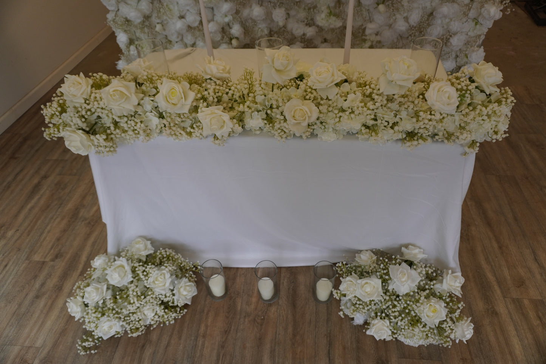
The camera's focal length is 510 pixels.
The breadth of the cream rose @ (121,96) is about 0.1 metres.
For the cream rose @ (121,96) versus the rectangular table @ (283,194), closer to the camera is the cream rose.
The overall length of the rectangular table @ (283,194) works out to 1.3 metres.
